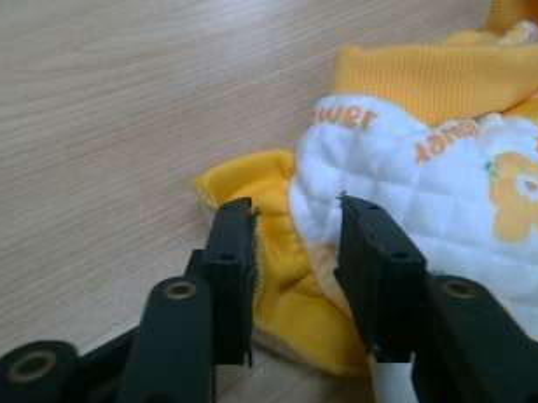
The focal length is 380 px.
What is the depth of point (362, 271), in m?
0.079
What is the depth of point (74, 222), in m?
0.116
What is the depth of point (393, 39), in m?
0.161
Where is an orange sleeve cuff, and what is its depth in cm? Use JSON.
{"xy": [285, 253], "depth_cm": 9.5}
